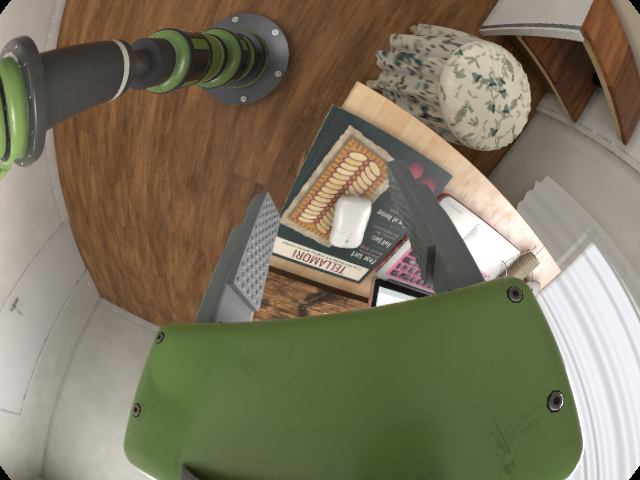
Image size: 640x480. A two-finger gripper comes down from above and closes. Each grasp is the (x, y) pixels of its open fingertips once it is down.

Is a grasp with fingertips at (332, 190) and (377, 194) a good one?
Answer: No

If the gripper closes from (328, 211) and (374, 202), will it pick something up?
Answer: Yes

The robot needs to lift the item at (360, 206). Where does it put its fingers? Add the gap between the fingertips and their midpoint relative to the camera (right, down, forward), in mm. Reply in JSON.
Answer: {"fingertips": [[327, 218], [370, 223]], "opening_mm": 76, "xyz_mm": [50, -32, 396]}

